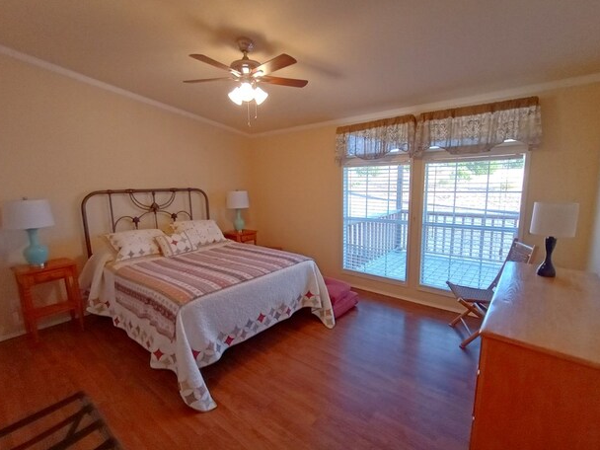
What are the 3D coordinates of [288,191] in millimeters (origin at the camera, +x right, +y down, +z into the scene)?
(-168, -497, 4241)

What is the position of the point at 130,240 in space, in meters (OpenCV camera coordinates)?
(-1.76, 0.16, 2.94)

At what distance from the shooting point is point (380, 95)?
2.77 metres

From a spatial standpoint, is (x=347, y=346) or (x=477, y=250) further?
(x=477, y=250)

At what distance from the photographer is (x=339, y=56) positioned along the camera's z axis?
2162mm

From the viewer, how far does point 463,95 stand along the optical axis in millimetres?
2646

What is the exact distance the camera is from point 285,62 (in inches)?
71.4

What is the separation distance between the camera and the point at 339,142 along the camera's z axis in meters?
3.50

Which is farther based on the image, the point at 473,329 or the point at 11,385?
the point at 473,329

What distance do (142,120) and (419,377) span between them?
152 inches

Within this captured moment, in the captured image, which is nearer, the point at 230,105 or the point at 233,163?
the point at 230,105

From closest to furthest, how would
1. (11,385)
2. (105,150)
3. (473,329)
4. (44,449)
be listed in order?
(44,449) → (11,385) → (473,329) → (105,150)

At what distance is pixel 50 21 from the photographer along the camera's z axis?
6.75 ft

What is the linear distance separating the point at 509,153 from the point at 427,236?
3.54 feet

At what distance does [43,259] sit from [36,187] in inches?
28.2

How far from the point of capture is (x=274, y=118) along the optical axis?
373 centimetres

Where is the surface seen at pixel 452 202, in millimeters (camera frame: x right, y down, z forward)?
(1588, -229, 2884)

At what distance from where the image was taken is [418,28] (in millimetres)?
1755

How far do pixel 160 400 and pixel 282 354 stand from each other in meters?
0.90

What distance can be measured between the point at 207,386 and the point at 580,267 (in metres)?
3.12

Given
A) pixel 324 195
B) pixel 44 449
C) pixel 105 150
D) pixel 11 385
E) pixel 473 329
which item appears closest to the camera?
pixel 44 449

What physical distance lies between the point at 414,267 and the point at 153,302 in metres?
2.66

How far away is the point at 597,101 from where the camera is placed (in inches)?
84.6
